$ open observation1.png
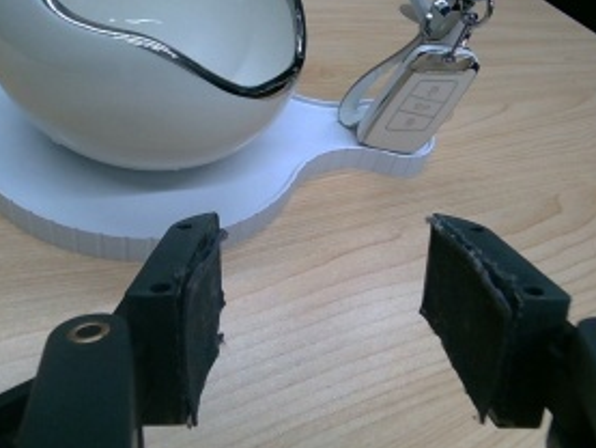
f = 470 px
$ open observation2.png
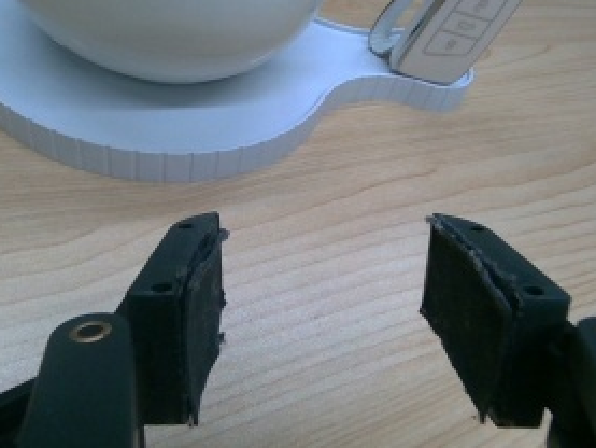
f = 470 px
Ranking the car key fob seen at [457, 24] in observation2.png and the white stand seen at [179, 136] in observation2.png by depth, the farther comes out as the car key fob.
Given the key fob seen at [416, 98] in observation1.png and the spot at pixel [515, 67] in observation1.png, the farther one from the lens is the spot at pixel [515, 67] in observation1.png.
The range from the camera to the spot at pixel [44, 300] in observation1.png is 7.0 in.
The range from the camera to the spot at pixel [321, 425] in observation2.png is 5.6 in.
